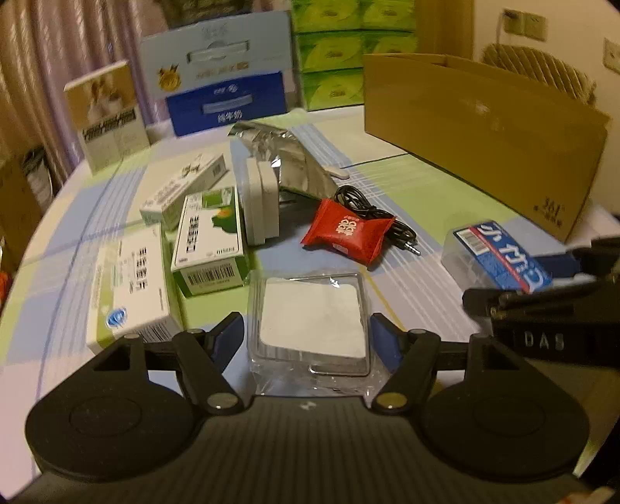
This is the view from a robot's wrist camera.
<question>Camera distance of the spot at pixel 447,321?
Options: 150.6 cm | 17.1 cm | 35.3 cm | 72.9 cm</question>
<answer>17.1 cm</answer>
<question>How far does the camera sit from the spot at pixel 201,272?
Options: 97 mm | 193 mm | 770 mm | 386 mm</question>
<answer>193 mm</answer>
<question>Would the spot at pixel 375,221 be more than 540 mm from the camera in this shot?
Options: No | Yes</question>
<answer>No</answer>
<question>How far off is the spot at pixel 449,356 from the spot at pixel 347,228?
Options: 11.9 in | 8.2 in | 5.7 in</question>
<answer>5.7 in</answer>
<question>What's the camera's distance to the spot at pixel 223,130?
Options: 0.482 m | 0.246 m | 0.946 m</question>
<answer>0.482 m</answer>
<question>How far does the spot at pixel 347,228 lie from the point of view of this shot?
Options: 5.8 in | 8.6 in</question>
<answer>8.6 in</answer>
